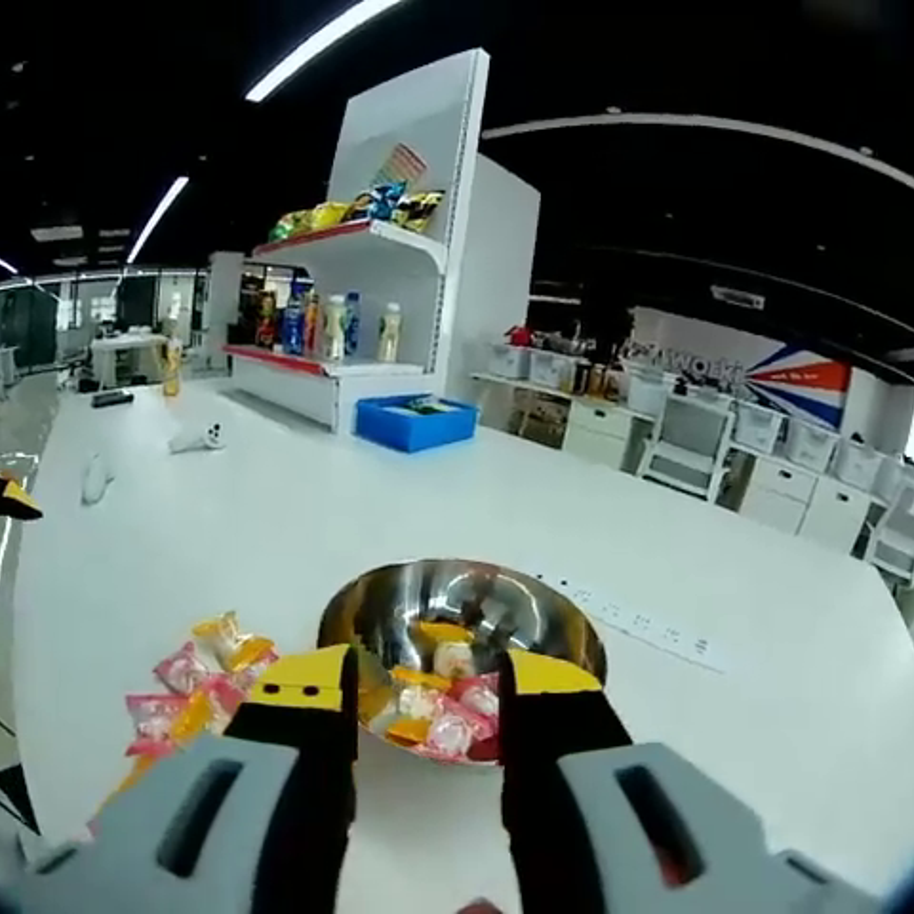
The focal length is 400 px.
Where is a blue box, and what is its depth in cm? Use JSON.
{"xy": [408, 433], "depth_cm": 89.3}
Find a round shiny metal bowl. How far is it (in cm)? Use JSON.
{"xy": [505, 608], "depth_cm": 31.2}
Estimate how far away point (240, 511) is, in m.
0.551
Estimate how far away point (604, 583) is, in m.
0.485
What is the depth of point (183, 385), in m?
1.394
